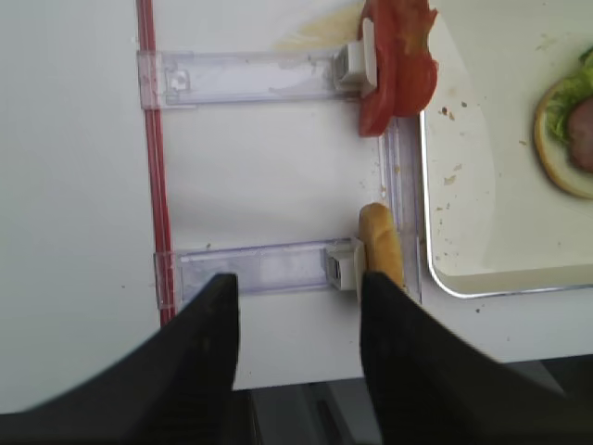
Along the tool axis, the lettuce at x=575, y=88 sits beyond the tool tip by 22 centimetres.
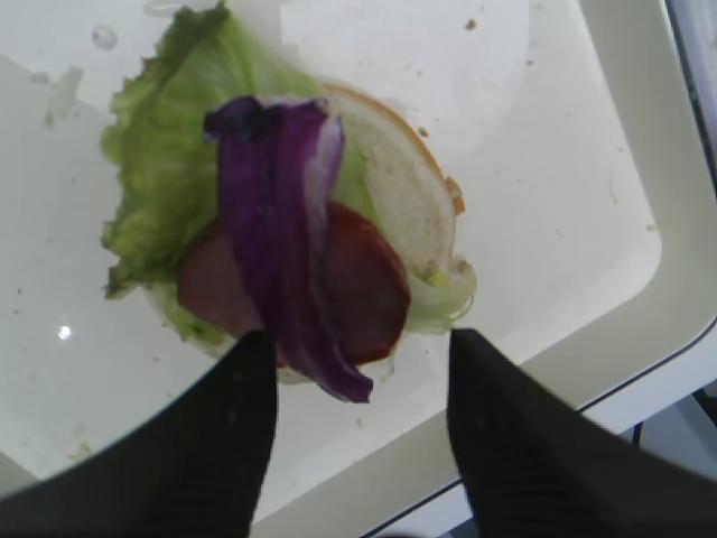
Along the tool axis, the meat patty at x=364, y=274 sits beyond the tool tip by 2 centimetres.
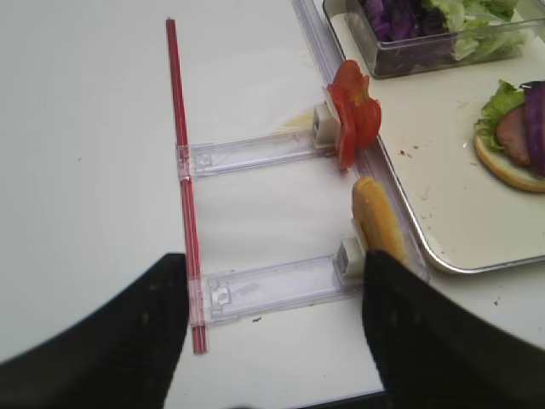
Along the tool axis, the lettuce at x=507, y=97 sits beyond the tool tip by 30 centimetres.
